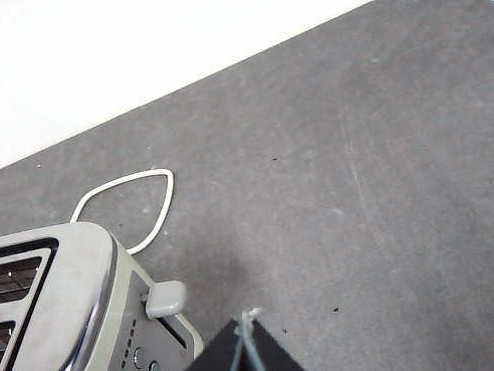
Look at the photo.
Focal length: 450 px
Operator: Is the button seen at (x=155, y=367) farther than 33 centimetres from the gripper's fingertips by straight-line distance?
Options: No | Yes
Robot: No
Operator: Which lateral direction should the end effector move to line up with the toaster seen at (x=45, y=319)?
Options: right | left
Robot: left
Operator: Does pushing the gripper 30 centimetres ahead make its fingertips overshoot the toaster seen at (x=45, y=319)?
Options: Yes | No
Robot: Yes
